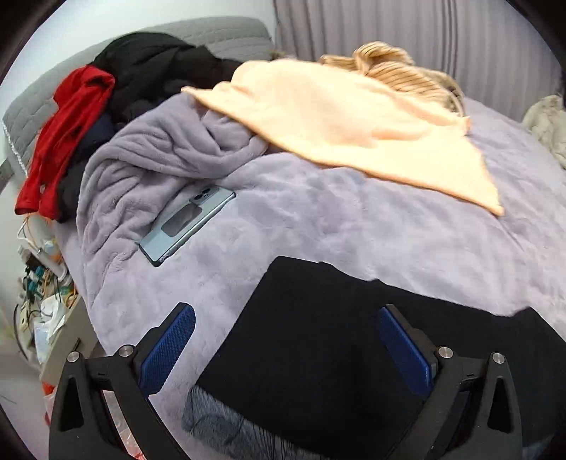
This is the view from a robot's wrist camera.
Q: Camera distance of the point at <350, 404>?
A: Maybe 11.1 cm.
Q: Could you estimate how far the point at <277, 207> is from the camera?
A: Close to 26.2 cm.
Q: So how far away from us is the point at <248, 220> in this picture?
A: The camera is 25.6 cm from the point at <248, 220>.
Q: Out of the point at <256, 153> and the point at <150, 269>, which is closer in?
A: Going with the point at <150, 269>.
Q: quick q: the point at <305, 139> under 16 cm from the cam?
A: no
